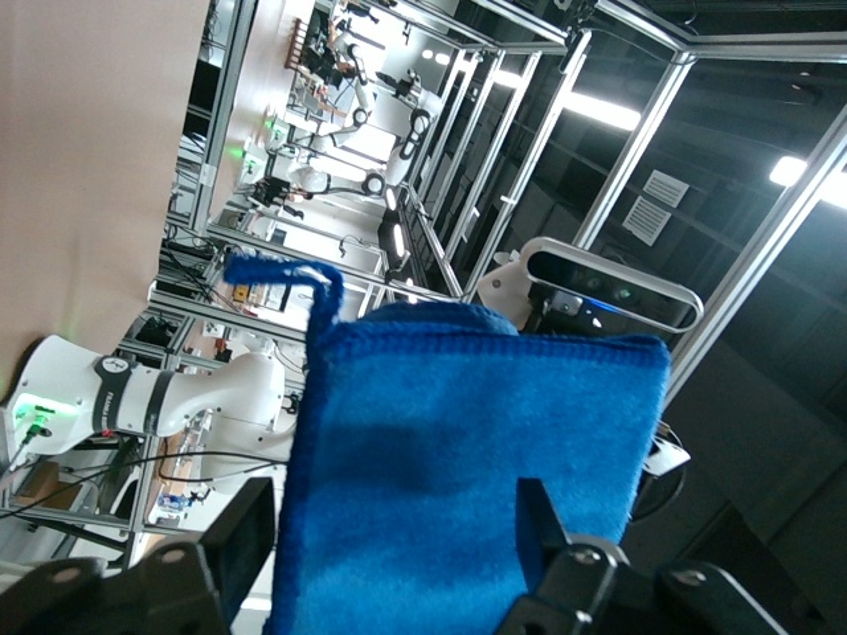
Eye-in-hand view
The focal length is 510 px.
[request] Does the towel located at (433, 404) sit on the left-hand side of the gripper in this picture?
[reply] No
